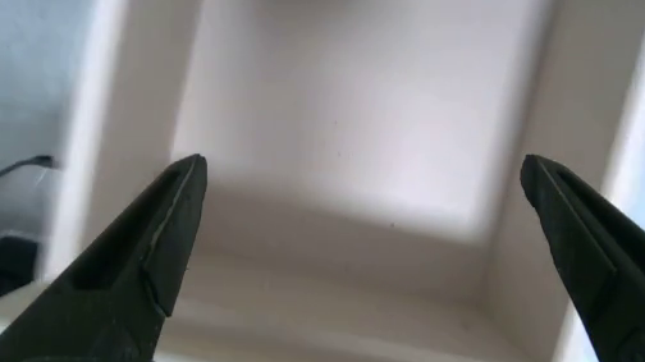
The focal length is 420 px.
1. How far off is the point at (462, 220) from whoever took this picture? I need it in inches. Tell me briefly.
The camera sees the point at (462, 220) at a depth of 16.7 inches.
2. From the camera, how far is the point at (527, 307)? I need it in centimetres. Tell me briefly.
The camera is separated from the point at (527, 307) by 34.0 centimetres.
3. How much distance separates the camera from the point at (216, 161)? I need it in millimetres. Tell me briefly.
In this image, the depth of the point at (216, 161) is roughly 417 millimetres.
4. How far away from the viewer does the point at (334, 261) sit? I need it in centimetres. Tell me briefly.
Relative to the camera, the point at (334, 261) sits at a depth of 43.3 centimetres.
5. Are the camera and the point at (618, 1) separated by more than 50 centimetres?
No
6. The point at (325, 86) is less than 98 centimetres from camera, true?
Yes
